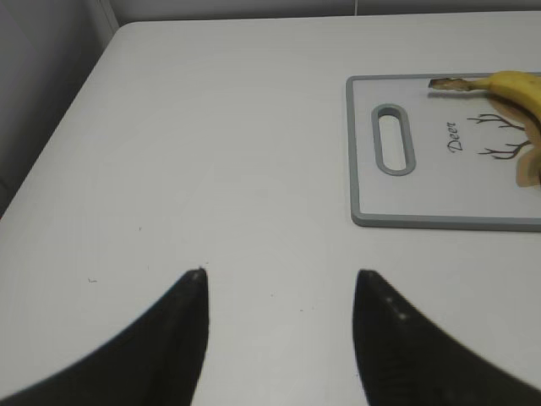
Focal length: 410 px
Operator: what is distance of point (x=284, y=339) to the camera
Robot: 33.6 centimeters
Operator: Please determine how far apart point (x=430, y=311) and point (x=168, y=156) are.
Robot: 31.9 centimeters
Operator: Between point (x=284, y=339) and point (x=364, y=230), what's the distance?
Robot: 12.8 centimeters
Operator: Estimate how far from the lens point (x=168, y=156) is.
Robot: 48.2 centimeters
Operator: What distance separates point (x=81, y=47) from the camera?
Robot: 66.5 centimeters
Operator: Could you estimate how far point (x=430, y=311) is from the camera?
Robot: 34.0 centimeters
